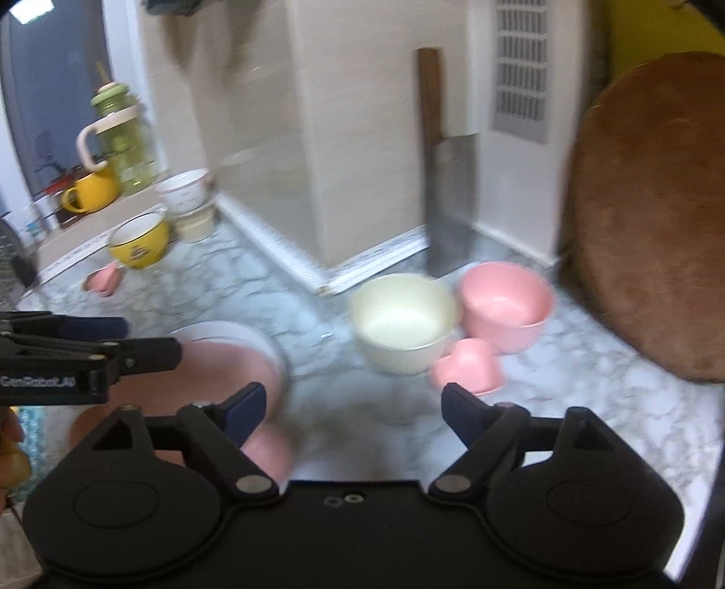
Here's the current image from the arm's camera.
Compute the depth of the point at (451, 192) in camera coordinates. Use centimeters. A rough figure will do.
39
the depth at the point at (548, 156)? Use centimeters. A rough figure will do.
31
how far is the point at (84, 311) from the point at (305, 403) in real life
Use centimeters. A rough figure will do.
48
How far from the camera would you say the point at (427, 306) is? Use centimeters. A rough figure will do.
37
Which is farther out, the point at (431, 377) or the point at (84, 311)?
point at (84, 311)
